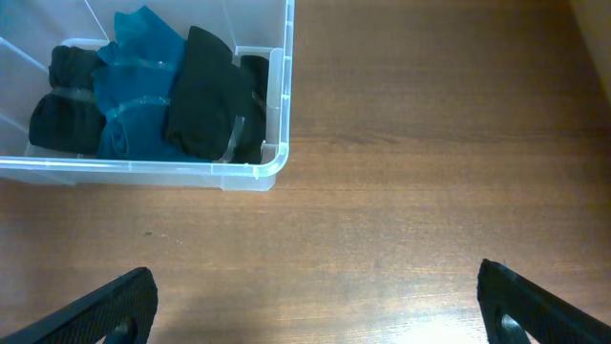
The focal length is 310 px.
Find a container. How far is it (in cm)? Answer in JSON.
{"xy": [43, 24], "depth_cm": 45.3}
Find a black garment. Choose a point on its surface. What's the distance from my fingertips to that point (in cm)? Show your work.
Where the fingertips would meet: pixel (302, 284), depth ≈ 9.5 cm
Black garment: pixel (213, 87), depth ≈ 37.4 cm
Ahead = object depth − fingertip depth = 37.4 − 9.5 = 27.9 cm
Right of the fingertips ≈ -10.8 cm
Down from the fingertips ≈ -13.6 cm
Straight-line distance = √(ahead² + right² + down²) = √(27.9² + (-10.8)² + (-13.6)²) = 32.9 cm
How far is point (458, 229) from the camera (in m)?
0.434
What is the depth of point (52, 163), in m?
0.299
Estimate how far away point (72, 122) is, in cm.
40.7
